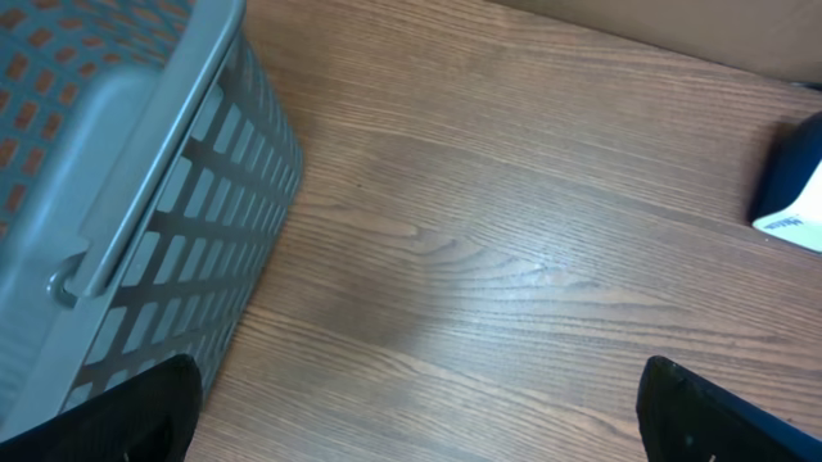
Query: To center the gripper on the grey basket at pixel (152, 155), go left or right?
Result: left
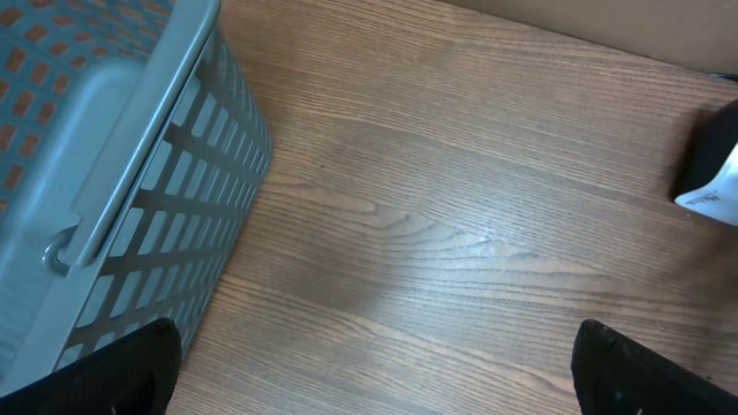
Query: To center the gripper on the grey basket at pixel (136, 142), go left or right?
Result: left
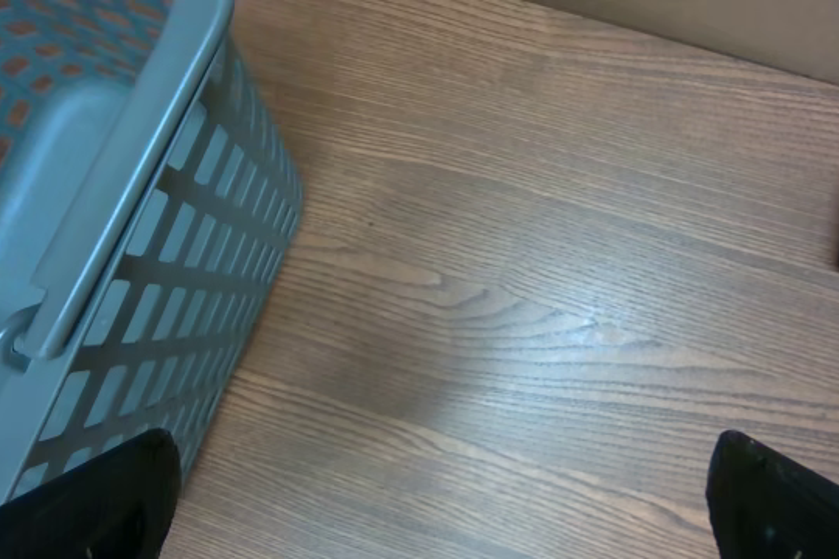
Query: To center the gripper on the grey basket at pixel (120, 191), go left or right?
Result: left
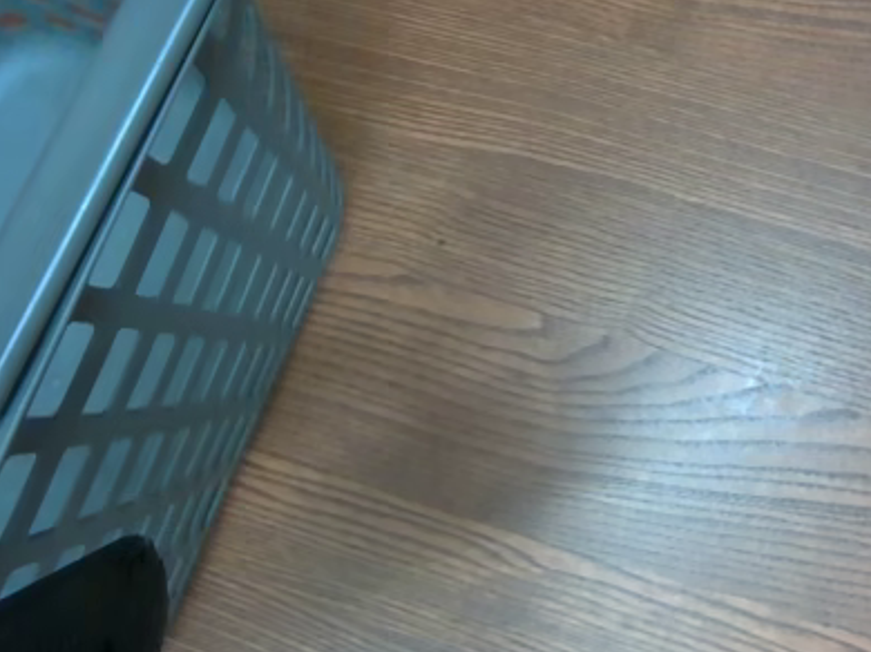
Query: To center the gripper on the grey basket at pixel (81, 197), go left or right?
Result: left
